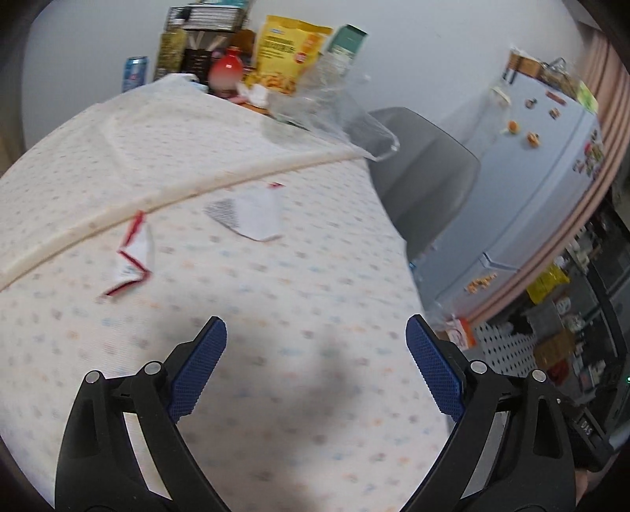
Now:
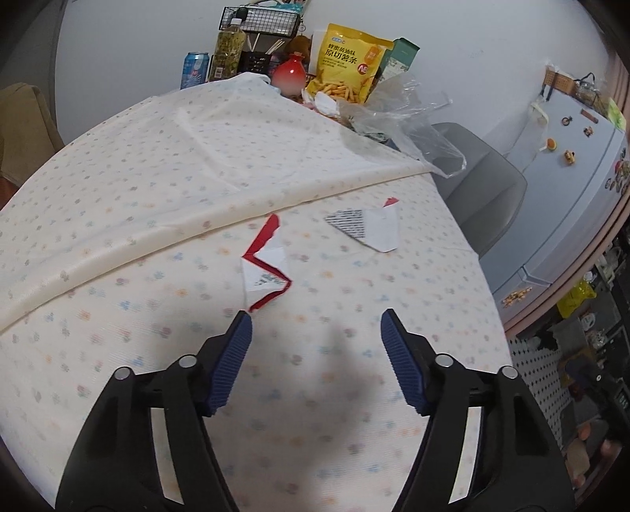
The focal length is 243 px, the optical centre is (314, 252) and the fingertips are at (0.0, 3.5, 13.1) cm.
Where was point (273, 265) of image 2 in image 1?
[135, 258]
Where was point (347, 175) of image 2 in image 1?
[242, 165]
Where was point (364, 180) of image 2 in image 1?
[260, 169]
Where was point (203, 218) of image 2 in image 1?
[91, 220]
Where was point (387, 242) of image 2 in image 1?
[263, 230]
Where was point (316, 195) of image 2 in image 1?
[197, 189]
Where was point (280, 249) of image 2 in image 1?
[145, 243]
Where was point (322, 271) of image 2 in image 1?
[184, 261]
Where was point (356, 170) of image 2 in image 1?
[258, 159]
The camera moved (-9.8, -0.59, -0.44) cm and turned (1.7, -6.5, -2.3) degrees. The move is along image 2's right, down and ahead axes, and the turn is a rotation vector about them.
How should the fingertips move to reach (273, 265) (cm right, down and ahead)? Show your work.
Match in image 1: (135, 258)
Lens distortion: too large to triangulate
Estimated depth ≈ 18.2 cm
Right of the camera = (x − centre x) × depth / focal length = (273 − 314) × 18.2 / 243 = -3.1 cm
Down from the camera = (y − centre y) × depth / focal length = (265 − 252) × 18.2 / 243 = 1.0 cm
Offset = (right, down, depth) − fingertips = (-3.1, 1.0, 18.2) − (0.0, 3.5, 13.1) = (-3.1, -2.5, 5.1) cm
Would the fingertips close on that exact spot? no
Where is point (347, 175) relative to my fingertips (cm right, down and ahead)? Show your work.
Match in image 1: (242, 165)
Lens distortion: too large to triangulate
Estimated depth ≈ 30.8 cm
Right of the camera ≈ 4.3 cm
Down from the camera ≈ -10.2 cm
Offset = (right, down, depth) − fingertips = (4.3, -10.2, 30.8) − (0.0, 3.5, 13.1) = (4.3, -13.7, 17.7) cm
Would the fingertips close on that exact spot? no
